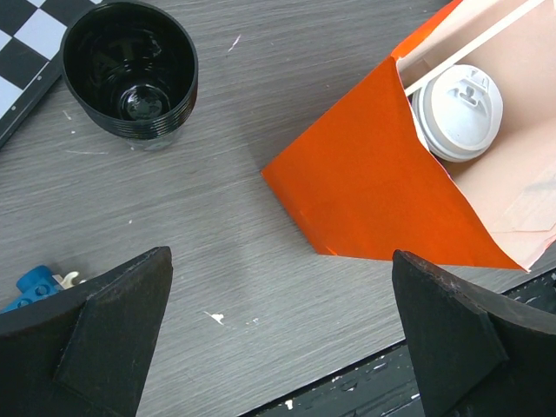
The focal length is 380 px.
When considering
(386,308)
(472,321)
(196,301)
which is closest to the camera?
(472,321)

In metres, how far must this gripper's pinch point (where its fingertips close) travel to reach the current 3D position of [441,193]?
0.078

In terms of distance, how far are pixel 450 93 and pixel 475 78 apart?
0.028 m

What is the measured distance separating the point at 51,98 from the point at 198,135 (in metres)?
0.141

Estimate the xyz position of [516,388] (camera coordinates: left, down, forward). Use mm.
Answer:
(-45, 34, 68)

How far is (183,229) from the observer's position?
1.246 ft

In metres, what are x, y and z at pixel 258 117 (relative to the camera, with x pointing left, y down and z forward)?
(0.021, -0.099, 0.411)

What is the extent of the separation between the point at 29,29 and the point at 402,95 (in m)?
0.359

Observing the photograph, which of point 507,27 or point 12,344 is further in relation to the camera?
point 507,27

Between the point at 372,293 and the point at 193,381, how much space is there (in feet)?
0.688

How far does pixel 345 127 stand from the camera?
209mm

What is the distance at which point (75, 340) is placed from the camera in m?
0.083

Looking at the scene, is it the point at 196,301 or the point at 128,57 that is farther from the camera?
the point at 196,301

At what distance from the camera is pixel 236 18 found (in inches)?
16.41

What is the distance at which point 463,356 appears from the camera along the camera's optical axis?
89 mm

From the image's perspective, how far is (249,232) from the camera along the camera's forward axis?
1.295 ft

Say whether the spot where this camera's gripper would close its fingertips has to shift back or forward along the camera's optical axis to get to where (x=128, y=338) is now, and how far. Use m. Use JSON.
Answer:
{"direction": "back", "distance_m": 0.040}

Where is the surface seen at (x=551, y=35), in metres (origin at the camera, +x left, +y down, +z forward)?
(-0.211, -0.134, 0.281)

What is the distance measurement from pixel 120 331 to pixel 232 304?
0.286 metres

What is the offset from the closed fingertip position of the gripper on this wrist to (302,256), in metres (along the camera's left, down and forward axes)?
(-0.026, 0.033, 0.256)

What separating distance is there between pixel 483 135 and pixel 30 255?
427 mm

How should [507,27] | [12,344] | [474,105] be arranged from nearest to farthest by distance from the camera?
[12,344] < [507,27] < [474,105]

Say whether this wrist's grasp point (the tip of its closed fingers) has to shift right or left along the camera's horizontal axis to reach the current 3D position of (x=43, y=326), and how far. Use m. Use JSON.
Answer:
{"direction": "left", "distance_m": 0.047}

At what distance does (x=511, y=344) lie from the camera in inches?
2.76

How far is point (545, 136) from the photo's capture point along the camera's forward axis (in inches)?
11.07

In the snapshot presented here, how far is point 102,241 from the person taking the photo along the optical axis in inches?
14.22
